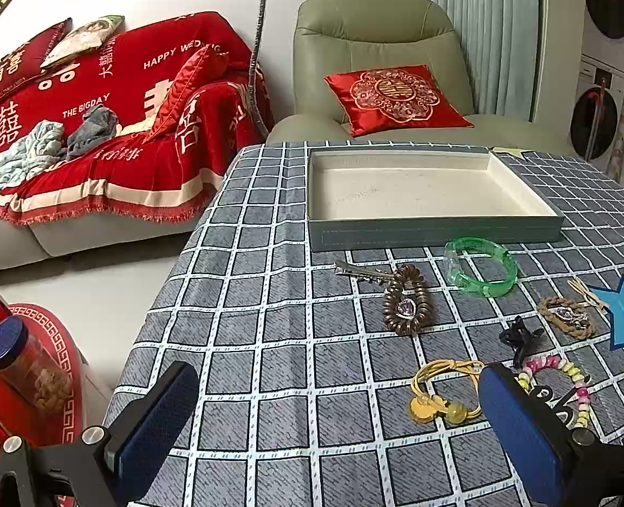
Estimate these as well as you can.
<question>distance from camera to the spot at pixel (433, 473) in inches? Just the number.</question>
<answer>5.9</answer>
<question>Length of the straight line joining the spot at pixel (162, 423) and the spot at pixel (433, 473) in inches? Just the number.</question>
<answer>6.0</answer>
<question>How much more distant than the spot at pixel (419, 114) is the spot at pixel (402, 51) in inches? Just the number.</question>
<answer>8.4</answer>
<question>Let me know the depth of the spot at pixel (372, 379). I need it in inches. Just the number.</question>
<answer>8.2</answer>
